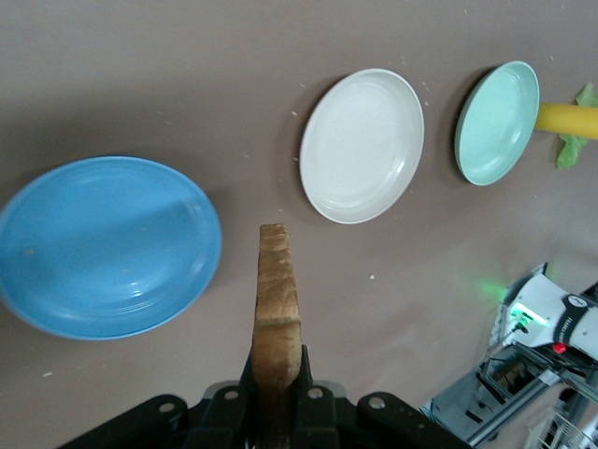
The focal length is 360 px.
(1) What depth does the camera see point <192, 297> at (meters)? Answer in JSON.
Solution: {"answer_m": 0.420}
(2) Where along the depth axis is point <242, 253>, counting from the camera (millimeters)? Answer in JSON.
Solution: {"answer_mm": 457}
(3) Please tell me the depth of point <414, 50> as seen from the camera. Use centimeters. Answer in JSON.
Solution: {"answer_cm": 47.0}
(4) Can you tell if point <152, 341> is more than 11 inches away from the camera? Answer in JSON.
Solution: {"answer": true}
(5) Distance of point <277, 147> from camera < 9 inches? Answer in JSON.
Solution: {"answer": false}
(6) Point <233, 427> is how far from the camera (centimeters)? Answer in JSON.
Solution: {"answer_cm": 9.7}
